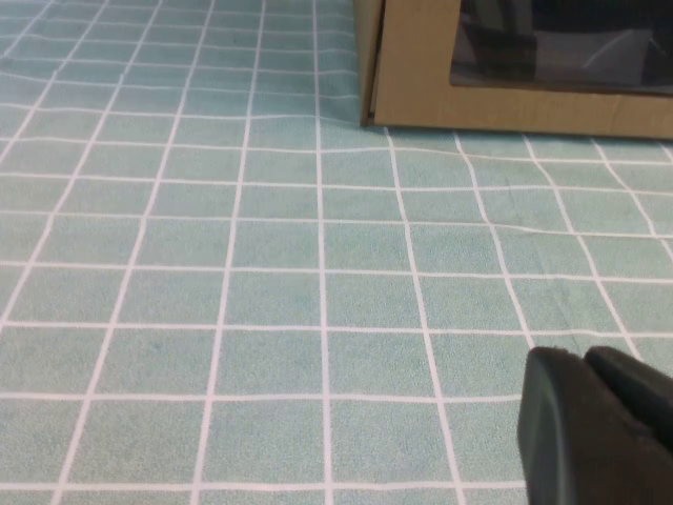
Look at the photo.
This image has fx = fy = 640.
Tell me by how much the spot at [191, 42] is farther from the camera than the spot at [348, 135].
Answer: 105 mm.
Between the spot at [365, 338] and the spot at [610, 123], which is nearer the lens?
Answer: The spot at [365, 338].
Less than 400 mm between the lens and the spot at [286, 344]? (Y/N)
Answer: Y.
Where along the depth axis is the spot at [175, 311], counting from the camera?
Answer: 292 mm.
